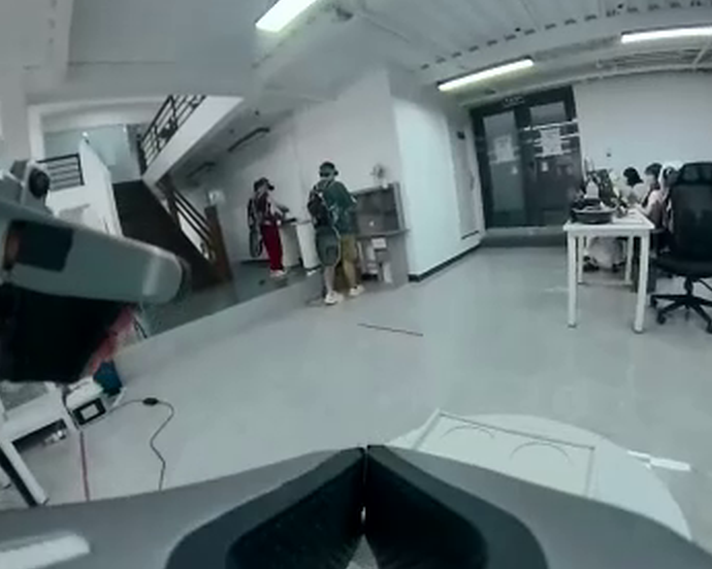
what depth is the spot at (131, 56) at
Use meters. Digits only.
2.00
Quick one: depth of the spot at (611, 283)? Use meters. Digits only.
2.57
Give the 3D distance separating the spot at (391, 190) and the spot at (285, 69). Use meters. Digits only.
1.81
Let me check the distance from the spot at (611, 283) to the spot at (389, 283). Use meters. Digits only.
2.47
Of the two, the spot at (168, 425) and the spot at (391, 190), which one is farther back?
spot at (391, 190)
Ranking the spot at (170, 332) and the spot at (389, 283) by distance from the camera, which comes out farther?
spot at (389, 283)
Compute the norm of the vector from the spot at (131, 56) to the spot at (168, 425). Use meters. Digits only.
2.94
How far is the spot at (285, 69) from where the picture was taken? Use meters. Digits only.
2.96
